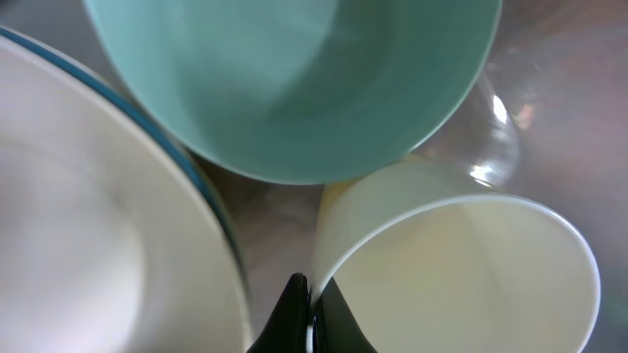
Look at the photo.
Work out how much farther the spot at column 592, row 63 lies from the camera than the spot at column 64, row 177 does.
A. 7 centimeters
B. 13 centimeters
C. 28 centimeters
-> A
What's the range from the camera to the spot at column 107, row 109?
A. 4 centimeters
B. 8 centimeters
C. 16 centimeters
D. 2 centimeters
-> B
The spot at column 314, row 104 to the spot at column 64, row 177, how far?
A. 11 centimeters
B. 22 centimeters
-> A
